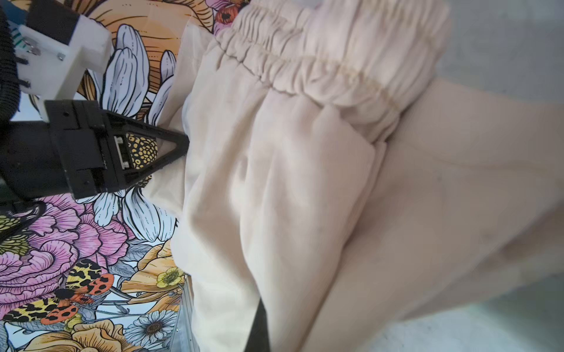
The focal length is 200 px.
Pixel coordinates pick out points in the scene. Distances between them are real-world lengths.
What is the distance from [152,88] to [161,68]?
0.101ft

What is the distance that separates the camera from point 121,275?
41.0cm

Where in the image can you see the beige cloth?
[304,182]

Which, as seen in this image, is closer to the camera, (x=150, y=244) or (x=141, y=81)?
(x=141, y=81)

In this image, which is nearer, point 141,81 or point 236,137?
point 236,137

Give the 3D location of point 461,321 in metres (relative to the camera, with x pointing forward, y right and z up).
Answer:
(0.094, 0.088, -0.060)

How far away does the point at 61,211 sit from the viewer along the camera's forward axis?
0.31m

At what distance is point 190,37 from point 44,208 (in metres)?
0.33

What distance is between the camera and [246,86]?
0.358 ft

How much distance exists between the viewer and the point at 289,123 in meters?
0.07

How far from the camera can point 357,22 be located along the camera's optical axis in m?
0.07

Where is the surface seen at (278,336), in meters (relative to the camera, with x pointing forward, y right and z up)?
(0.065, 0.000, -0.047)

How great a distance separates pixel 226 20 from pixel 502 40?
0.33 m

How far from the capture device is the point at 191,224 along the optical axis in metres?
0.11

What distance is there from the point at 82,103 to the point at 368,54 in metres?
0.19

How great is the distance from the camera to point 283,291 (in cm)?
7.5

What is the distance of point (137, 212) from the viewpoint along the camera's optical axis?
0.37m

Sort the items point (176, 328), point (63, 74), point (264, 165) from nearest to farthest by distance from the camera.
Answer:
point (264, 165)
point (63, 74)
point (176, 328)
